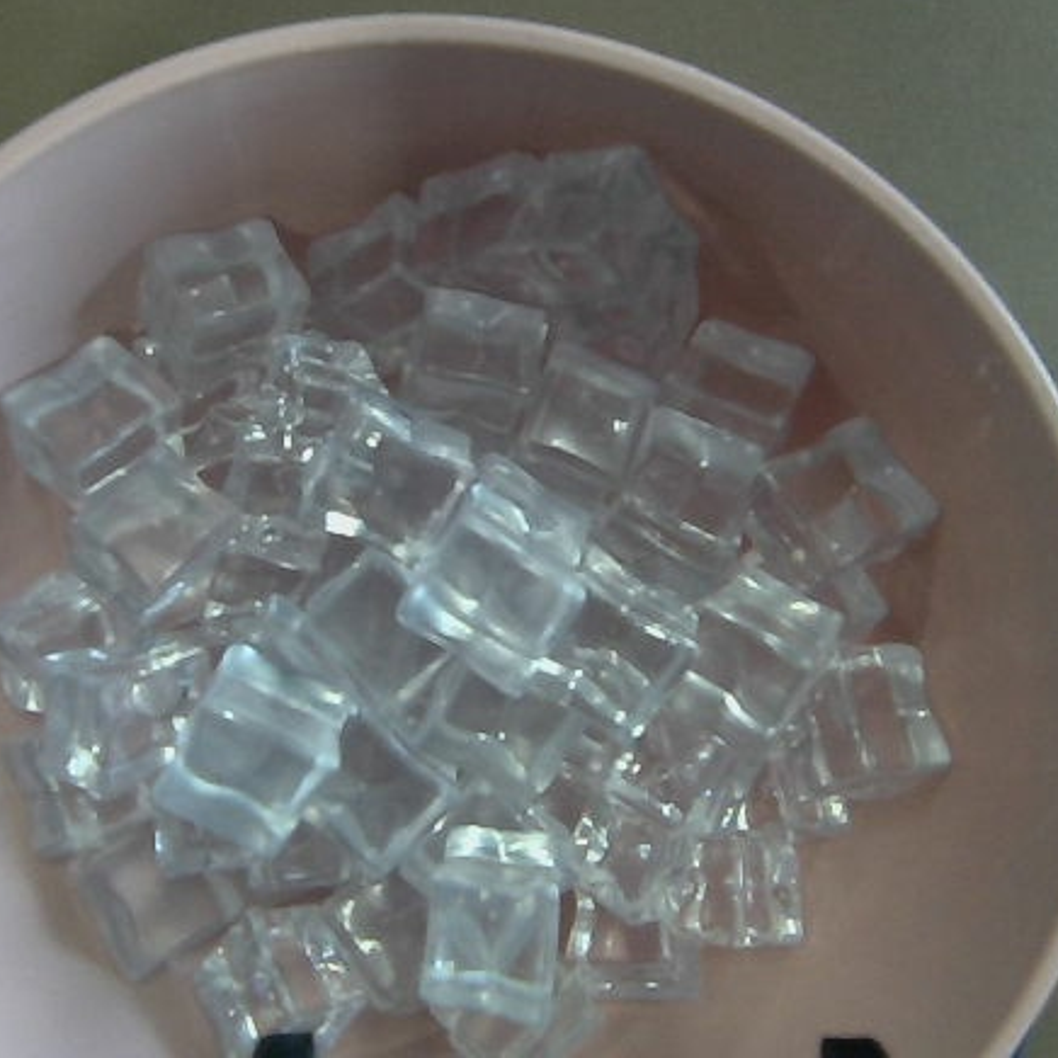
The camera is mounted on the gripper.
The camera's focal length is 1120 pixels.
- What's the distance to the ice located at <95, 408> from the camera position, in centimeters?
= 20
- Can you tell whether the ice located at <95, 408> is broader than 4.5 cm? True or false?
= false
